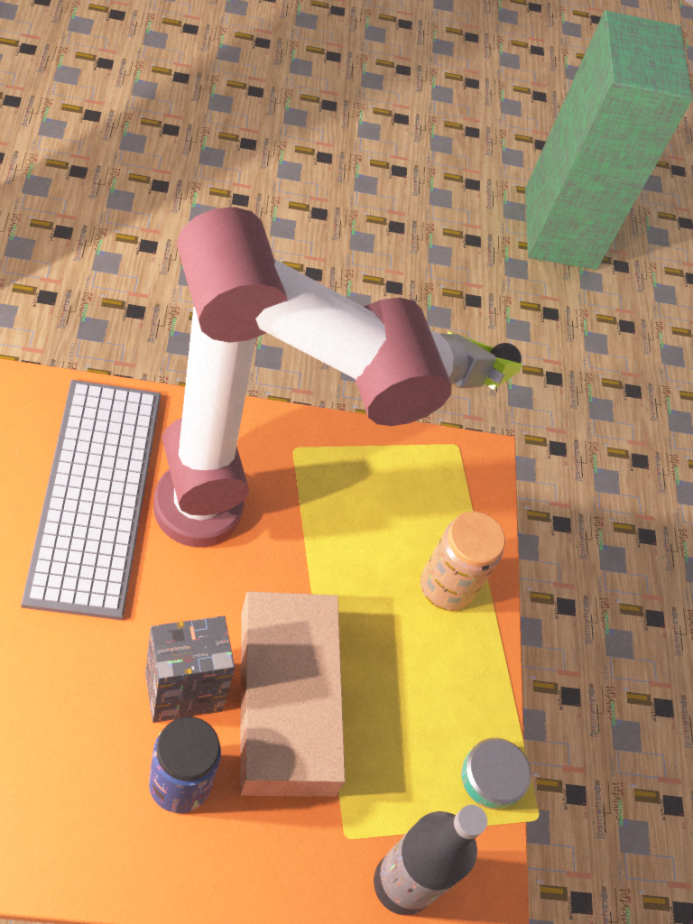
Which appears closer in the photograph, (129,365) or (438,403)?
(438,403)

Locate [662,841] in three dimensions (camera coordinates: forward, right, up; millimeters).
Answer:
(2204, 604, -725)

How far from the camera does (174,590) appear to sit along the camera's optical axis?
5.063 ft

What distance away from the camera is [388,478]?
169.7cm

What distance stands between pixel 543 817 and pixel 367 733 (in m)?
0.84

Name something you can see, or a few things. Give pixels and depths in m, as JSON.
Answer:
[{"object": "box", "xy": [189, 668], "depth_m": 1.327}]

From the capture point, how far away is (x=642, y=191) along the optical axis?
3146 mm

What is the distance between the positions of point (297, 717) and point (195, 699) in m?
0.13

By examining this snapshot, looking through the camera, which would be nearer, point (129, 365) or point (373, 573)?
point (373, 573)

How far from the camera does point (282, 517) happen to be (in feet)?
5.35

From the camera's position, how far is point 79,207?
9.000 ft

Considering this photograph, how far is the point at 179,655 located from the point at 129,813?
0.21m

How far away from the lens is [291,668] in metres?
1.44

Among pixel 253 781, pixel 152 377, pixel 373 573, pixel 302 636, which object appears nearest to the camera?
pixel 253 781

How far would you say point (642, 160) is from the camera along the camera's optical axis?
2.63 meters

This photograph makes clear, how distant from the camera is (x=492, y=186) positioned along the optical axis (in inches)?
119.93

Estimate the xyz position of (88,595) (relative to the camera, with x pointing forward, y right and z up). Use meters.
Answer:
(1.499, -0.335, -0.173)

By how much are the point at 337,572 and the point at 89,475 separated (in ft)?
1.20
